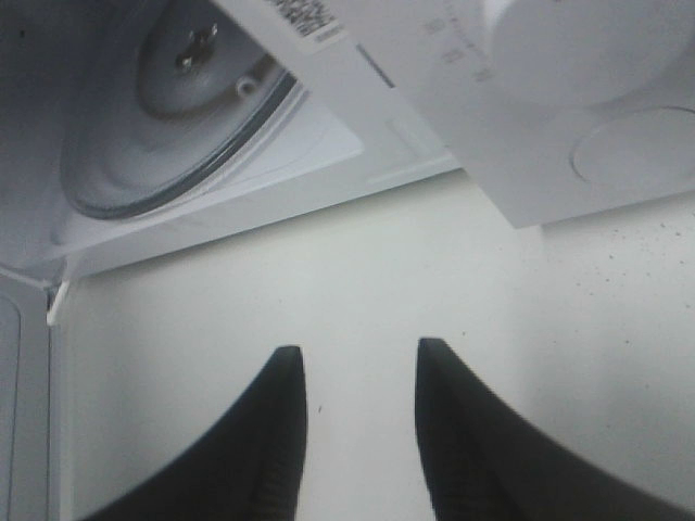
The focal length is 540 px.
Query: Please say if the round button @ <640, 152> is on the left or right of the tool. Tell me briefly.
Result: Hmm, right.
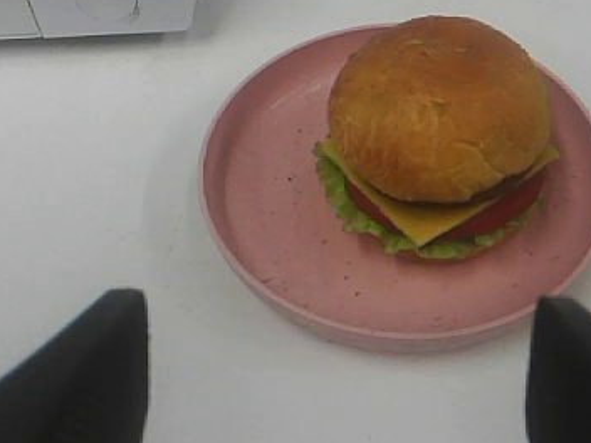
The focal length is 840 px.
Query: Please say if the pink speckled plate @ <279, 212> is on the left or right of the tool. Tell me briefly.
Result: Hmm, left.
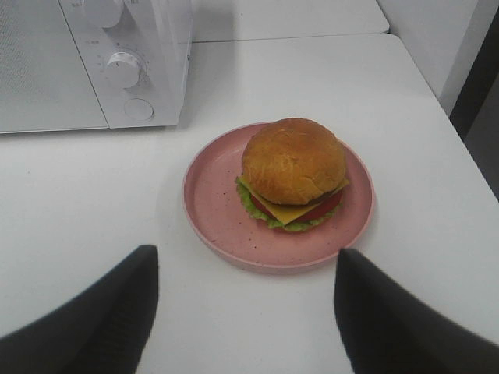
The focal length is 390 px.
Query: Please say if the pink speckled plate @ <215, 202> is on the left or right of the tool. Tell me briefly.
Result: Hmm, left.
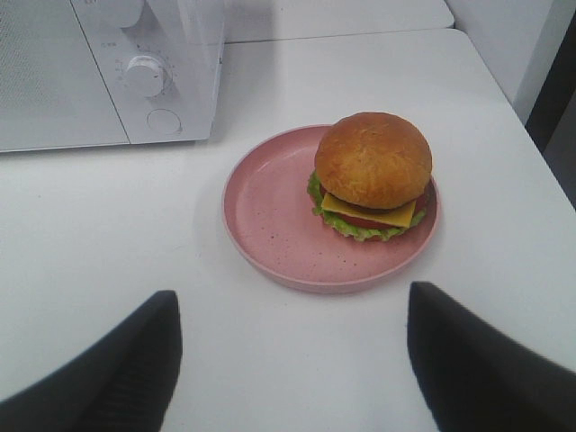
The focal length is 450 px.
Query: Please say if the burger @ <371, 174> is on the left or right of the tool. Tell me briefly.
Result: Hmm, right.
